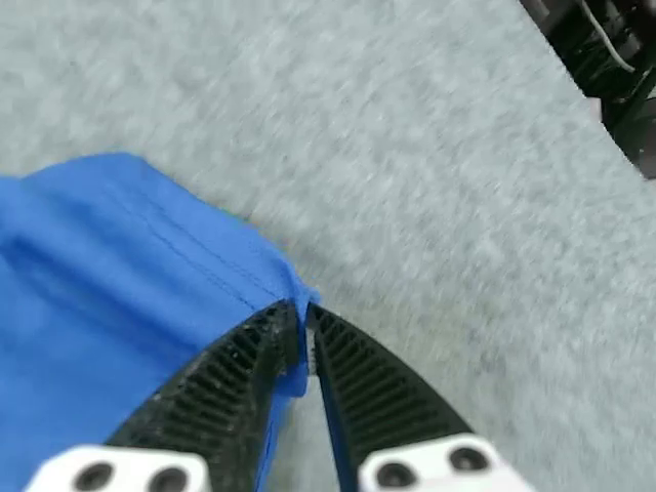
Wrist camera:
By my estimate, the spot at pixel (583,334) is ten inches from the camera.
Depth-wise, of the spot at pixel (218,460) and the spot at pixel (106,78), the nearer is the spot at pixel (218,460).
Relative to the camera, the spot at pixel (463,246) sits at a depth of nine inches.
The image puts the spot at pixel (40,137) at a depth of seven inches.
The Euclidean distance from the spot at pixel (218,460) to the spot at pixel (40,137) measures six inches.
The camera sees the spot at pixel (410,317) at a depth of nine inches.
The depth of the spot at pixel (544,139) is ten inches.
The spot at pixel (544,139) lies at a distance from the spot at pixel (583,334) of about four inches.
